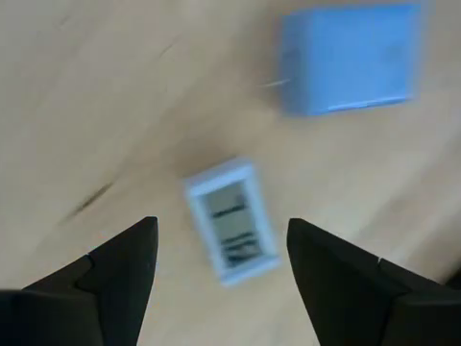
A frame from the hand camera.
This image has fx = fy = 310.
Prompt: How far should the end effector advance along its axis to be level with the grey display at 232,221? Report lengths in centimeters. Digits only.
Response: 4.5

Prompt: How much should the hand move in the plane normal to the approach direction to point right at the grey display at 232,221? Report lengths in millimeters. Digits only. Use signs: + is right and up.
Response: [10, -21]

